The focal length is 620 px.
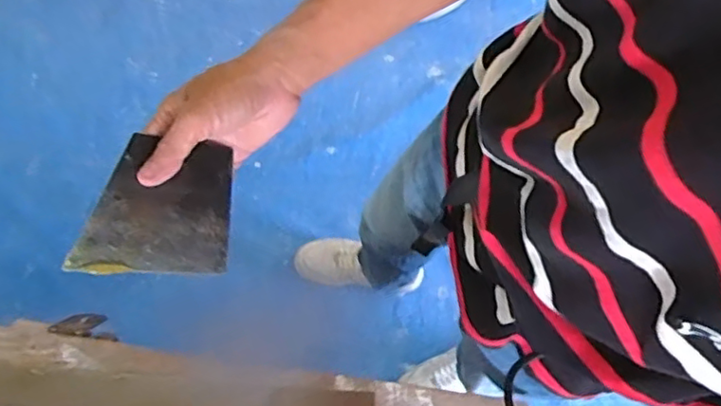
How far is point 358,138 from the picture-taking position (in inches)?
59.50

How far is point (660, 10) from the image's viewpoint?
0.22 m

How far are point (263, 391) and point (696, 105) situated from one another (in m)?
0.47

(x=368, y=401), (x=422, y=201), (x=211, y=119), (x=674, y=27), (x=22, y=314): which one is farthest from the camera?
(x=22, y=314)

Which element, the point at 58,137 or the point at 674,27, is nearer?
the point at 674,27

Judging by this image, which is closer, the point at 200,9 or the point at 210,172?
the point at 210,172

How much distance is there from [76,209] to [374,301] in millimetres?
699

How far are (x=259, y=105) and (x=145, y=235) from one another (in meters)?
0.12

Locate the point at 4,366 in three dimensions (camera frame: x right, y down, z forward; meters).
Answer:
(-0.348, 0.160, 0.603)

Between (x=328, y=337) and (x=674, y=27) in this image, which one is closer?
(x=674, y=27)

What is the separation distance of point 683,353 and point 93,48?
163.5cm

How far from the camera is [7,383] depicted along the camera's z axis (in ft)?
1.96

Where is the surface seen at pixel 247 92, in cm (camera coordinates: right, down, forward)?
(-7.8, -7.6, 42.6)

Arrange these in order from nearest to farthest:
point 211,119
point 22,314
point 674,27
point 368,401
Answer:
point 674,27, point 211,119, point 368,401, point 22,314

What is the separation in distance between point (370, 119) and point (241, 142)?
1.06 m

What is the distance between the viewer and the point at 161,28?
1.63 metres

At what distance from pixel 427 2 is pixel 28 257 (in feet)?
3.95

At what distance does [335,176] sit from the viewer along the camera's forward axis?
4.930 feet

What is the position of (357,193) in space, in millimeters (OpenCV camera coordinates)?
(-8, -24, 1507)

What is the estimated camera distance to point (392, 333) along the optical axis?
4.363 feet

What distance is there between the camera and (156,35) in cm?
162.8

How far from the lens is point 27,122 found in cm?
147.3

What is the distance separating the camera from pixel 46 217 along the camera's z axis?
1364 millimetres
